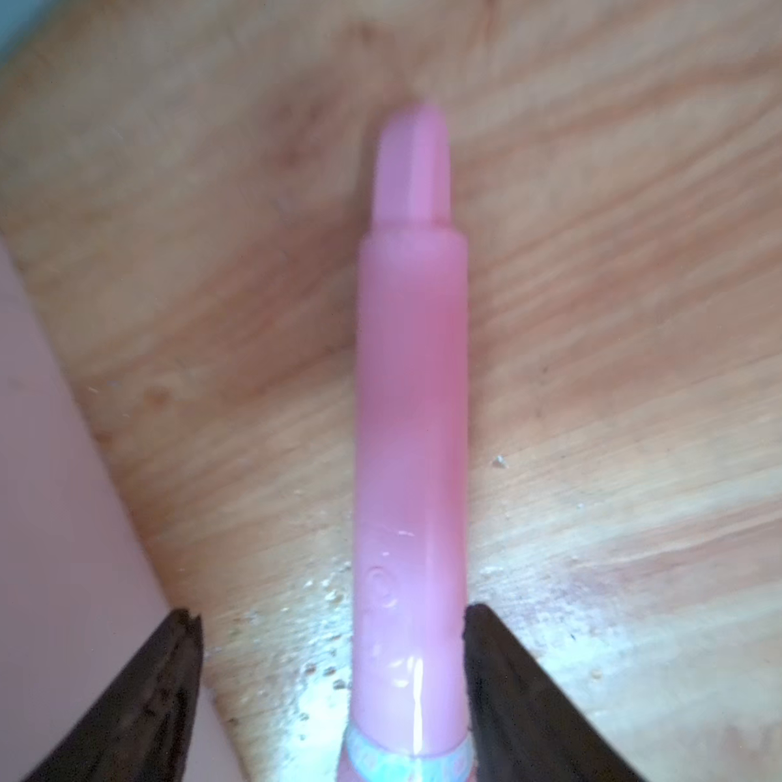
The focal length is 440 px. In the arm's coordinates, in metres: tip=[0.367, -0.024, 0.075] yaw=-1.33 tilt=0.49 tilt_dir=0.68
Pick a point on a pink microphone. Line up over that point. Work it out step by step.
Pink microphone: pixel (408, 739)
Spot straight below the gripper: (354, 580)
Offset right in the picture ≈ 0.015 m
Offset up in the picture ≈ -0.034 m
Picture right, in the arm's axes = (cos(yaw), sin(yaw)) = (cos(-1.33), sin(-1.33)) = (0.238, -0.971)
Picture up, in the arm's axes = (-sin(yaw), cos(yaw)) = (0.971, 0.238)
Move = offset right · picture right + offset up · picture up = 0.015 · (0.238, -0.971) + (-0.034) · (0.971, 0.238) = (-0.029, -0.023) m
Target = tip + move = (0.367, -0.024) + (-0.029, -0.023) = (0.338, -0.047) m
Length of the move = √((-0.029)² + (-0.023)²) = 0.037 m
Lined up before the move (within 0.02 m)? 0.037 ≥ 0.02, so no
